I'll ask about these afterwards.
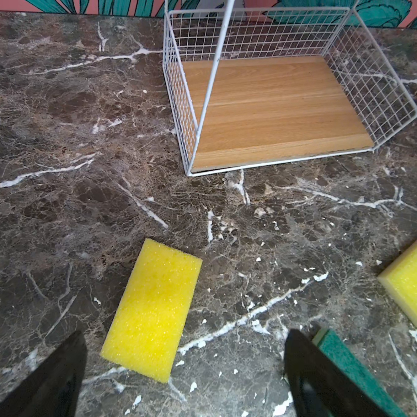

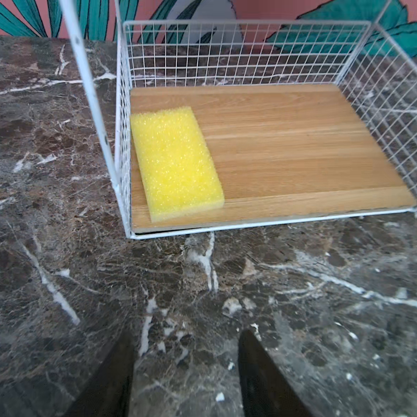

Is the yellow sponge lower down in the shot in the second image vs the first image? No.
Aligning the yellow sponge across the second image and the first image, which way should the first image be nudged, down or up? Up.
